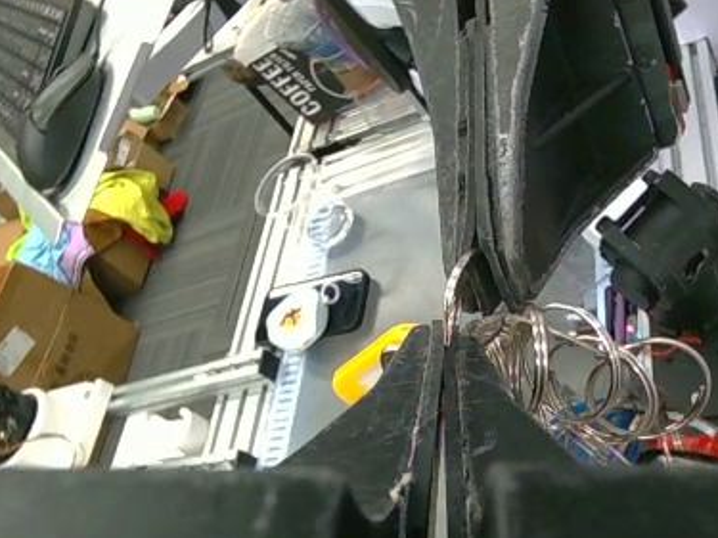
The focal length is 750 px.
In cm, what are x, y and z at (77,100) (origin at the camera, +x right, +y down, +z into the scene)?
(-19.6, -11.9, 55.3)

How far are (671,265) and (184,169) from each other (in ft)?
8.873

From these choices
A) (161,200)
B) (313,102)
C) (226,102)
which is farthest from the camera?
(226,102)

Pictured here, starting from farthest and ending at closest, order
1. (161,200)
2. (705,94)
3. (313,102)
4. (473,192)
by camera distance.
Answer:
(161,200) → (313,102) → (705,94) → (473,192)

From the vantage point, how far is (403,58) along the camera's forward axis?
55.1 centimetres

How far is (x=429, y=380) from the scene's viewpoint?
0.373 ft

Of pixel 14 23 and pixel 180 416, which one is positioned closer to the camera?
pixel 14 23

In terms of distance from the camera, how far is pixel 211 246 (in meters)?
2.593

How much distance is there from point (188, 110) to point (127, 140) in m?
0.386

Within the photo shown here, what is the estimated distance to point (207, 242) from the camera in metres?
2.617

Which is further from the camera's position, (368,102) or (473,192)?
(368,102)

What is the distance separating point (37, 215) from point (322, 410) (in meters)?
0.339

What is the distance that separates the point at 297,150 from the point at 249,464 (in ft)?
1.550

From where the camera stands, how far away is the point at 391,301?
2.637 feet

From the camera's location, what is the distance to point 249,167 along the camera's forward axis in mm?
2720

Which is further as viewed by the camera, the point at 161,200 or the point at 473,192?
the point at 161,200

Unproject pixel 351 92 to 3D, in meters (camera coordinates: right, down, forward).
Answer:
(-0.008, -0.225, 0.962)

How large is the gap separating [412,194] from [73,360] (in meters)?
1.780

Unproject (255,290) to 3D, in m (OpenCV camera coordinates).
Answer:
(-0.125, 0.026, 0.956)

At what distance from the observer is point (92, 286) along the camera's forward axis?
2.588 meters

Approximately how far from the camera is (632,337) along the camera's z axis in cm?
60.6

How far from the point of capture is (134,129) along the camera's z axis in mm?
3083

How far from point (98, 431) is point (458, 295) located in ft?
2.834
